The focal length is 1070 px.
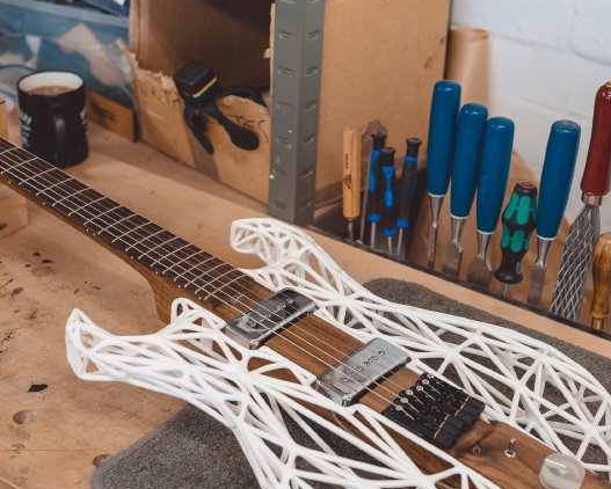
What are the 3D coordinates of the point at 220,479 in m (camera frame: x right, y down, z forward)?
(-0.06, 0.17, 0.78)

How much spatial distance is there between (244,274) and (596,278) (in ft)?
1.07

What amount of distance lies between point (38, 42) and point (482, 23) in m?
0.58

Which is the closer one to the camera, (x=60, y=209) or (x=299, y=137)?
(x=60, y=209)

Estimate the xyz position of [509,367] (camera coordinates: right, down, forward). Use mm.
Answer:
(159, 97, 842)

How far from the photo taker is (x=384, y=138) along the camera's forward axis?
111 cm

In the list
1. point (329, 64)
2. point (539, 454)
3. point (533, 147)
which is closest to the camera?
point (539, 454)

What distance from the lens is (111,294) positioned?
101 centimetres

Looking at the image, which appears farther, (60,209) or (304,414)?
(60,209)

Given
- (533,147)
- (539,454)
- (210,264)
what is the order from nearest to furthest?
(539,454)
(210,264)
(533,147)

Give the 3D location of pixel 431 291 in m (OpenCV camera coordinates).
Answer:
(0.12, 0.05, 1.04)

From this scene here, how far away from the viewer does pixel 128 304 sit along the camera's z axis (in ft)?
3.28

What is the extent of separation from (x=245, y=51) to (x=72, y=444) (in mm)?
723

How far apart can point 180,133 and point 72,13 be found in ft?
0.76

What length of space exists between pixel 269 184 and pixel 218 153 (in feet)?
0.30

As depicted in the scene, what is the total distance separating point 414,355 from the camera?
84cm

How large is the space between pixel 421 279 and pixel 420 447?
35cm

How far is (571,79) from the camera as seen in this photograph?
1.31 meters

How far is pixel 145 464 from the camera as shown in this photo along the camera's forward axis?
2.59 ft

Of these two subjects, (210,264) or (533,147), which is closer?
(210,264)

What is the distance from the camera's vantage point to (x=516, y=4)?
1.32 meters

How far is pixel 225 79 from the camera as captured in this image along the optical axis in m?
1.40

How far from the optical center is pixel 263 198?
1.23 metres
